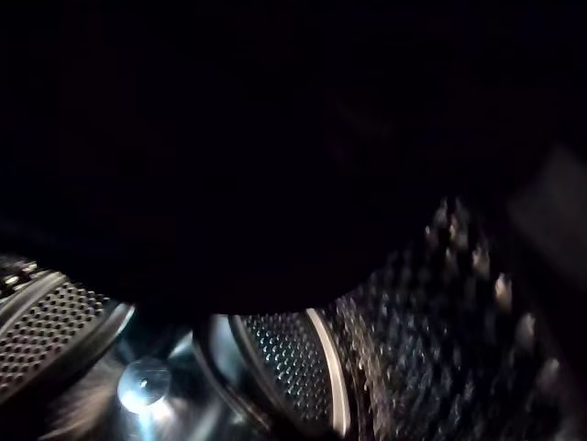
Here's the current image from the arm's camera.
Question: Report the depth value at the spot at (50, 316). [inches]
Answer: I'd estimate 5.0 in.

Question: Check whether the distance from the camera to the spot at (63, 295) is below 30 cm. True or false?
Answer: true

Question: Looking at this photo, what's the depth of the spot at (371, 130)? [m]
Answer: Somewhere near 0.061 m.

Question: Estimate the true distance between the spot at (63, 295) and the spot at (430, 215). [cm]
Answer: The distance is about 15.5 cm.

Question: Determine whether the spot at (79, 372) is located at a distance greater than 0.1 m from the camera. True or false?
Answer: true

